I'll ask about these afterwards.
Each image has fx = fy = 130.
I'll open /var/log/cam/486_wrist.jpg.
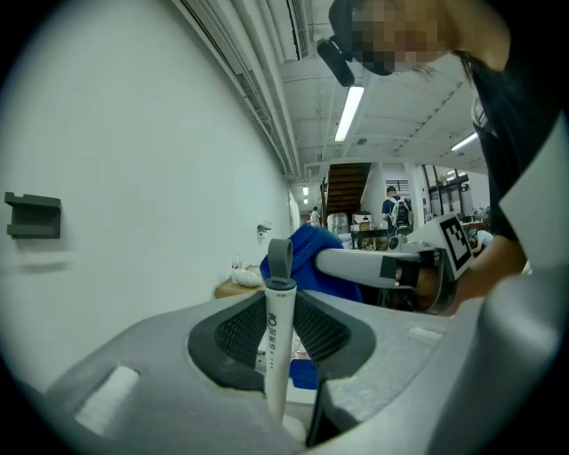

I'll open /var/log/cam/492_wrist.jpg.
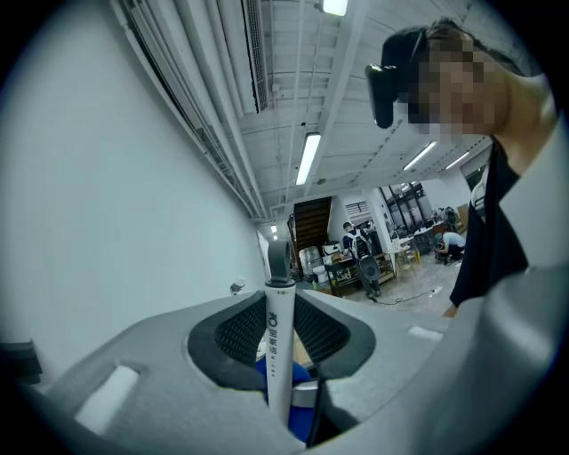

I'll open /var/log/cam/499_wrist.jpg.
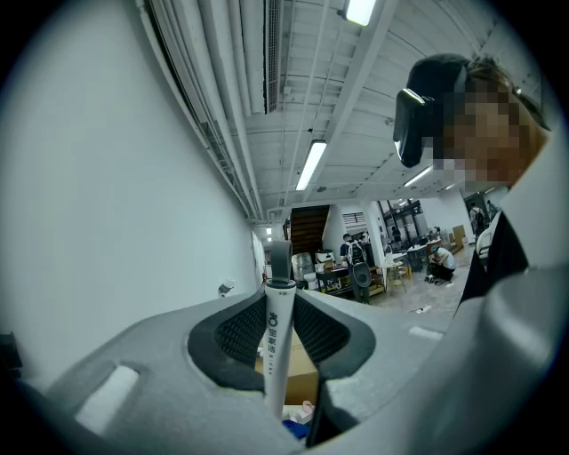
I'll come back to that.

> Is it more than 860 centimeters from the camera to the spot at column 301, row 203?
Nope.
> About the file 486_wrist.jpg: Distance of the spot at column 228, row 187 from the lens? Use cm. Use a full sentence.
The spot at column 228, row 187 sits 108.2 centimeters from the camera.
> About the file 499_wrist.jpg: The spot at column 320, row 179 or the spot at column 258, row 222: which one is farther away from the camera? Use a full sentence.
Between the spot at column 320, row 179 and the spot at column 258, row 222, the one lying at greater depth is the spot at column 258, row 222.
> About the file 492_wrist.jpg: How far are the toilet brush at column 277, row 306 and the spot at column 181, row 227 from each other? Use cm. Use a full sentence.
The straight-line distance between the toilet brush at column 277, row 306 and the spot at column 181, row 227 is 107.7 centimeters.
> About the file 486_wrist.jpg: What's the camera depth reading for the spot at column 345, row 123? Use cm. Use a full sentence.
The z-distance from the camera to the spot at column 345, row 123 is 165.3 centimeters.
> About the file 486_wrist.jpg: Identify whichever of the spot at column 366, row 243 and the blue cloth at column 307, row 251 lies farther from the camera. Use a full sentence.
Looking at the spot at column 366, row 243 and the blue cloth at column 307, row 251, the one further back is the spot at column 366, row 243.
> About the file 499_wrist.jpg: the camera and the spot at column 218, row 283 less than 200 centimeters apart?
Yep.
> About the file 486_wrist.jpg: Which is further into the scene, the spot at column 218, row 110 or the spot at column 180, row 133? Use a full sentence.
Between the spot at column 218, row 110 and the spot at column 180, row 133, the more distant from the lens is the spot at column 218, row 110.
